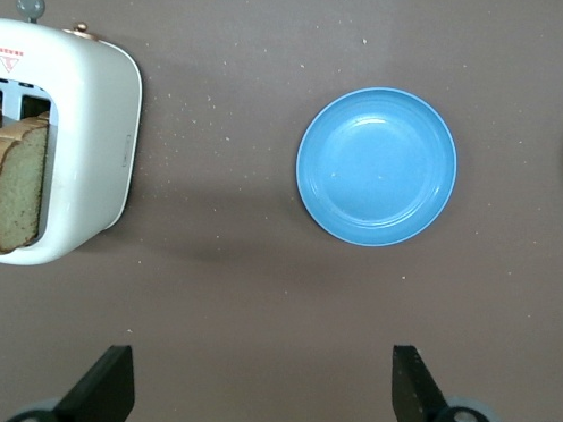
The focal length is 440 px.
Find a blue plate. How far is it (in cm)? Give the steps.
Position in the image: (378, 167)
Endpoints: (295, 167), (456, 167)
Size in pixels = 456 - 295 = 161 px
Actual size: about 20.0 cm
Distance = focal length * actual size / size in pixels = 440 * 20.0 / 161 = 54.7 cm
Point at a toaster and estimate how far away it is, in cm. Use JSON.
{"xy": [97, 128], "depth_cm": 41.6}
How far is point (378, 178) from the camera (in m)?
0.561
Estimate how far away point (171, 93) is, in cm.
53.9
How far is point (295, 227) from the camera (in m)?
0.578
